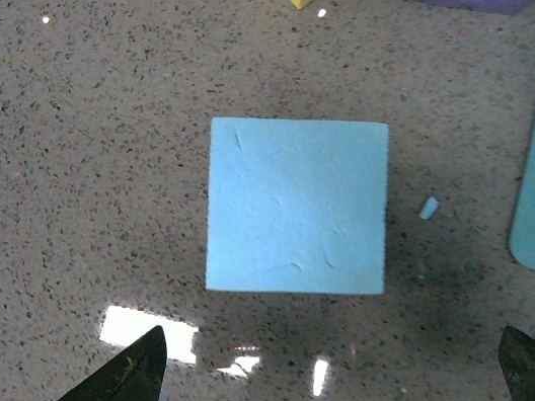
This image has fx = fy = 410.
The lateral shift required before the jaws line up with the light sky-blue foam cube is 0.6 centimeters left.
